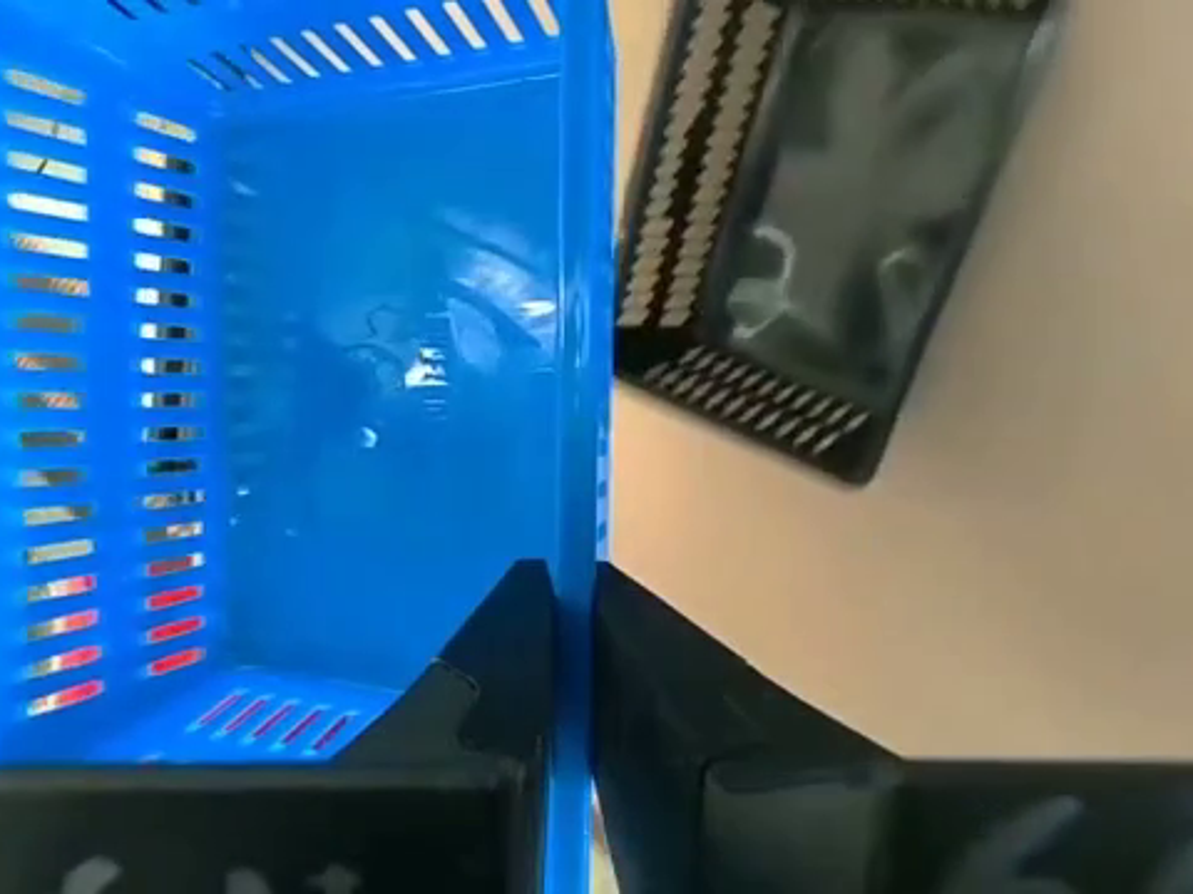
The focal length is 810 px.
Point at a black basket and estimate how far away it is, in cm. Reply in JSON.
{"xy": [836, 115], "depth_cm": 28.2}
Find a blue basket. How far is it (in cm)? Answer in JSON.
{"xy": [272, 194], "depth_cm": 17.0}
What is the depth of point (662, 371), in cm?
31.1
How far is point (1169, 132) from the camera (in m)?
0.22
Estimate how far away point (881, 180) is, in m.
0.28
